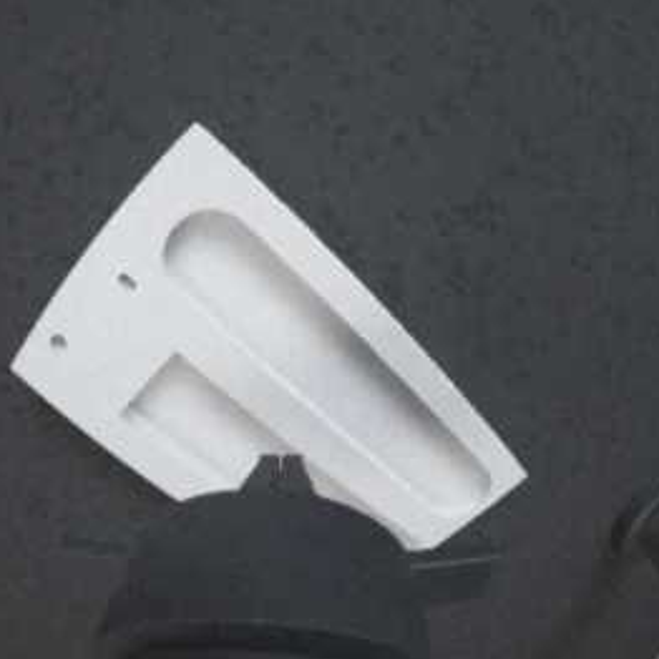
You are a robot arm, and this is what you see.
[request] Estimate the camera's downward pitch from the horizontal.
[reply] ~69 deg.
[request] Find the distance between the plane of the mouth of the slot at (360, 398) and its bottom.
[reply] ~0.3 inches.
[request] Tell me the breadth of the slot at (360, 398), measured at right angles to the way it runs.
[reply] ~1.4 inches.
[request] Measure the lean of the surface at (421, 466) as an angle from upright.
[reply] ~90 deg.
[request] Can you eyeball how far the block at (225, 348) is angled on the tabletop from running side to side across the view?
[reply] ~47 deg.
